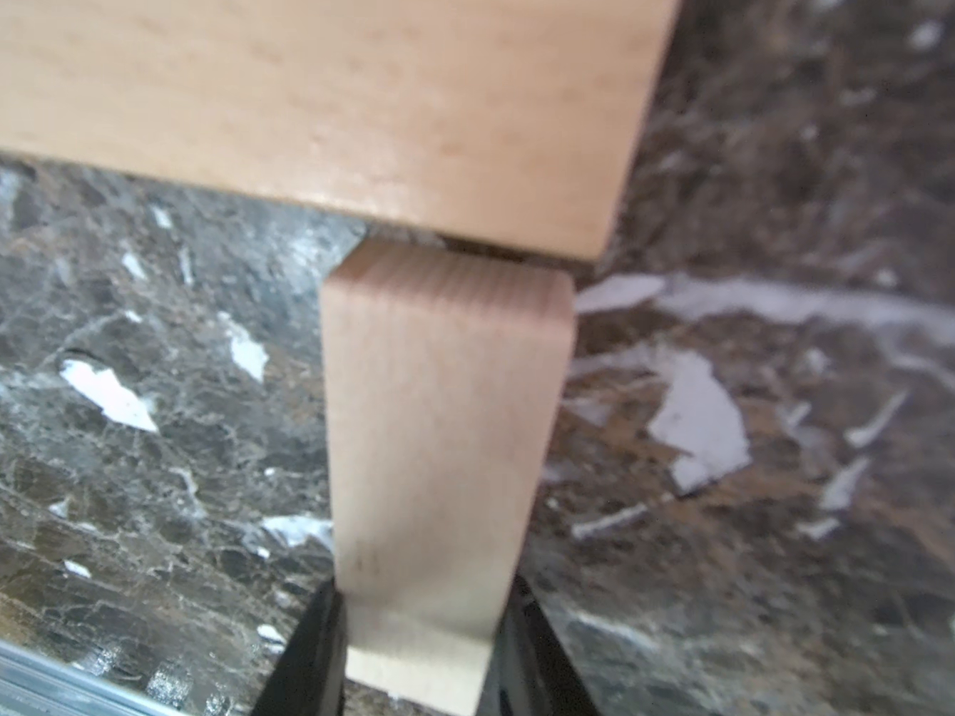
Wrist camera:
Measure the sideways offset of the plank located at [433, 483] from the jaws. In millimetres, please. Right: 2 mm.
